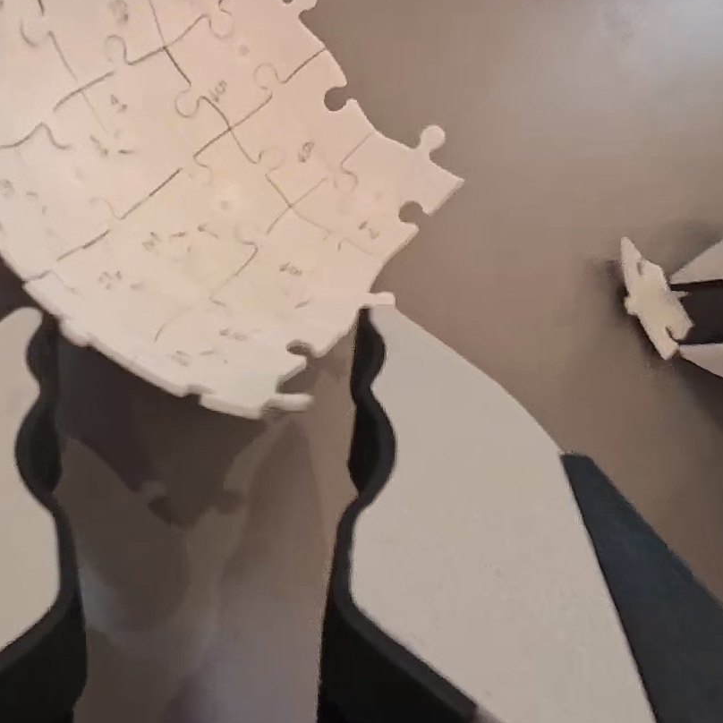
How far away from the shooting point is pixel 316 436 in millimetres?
182

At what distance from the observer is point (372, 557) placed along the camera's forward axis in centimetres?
7.8

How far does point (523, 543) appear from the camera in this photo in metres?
0.084

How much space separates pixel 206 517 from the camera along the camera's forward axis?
0.162m

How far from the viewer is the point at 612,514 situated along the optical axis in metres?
0.090

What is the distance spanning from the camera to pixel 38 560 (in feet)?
0.231

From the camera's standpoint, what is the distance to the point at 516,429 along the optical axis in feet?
0.332

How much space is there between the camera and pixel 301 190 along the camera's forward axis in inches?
6.74

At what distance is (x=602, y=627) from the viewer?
2.97 inches
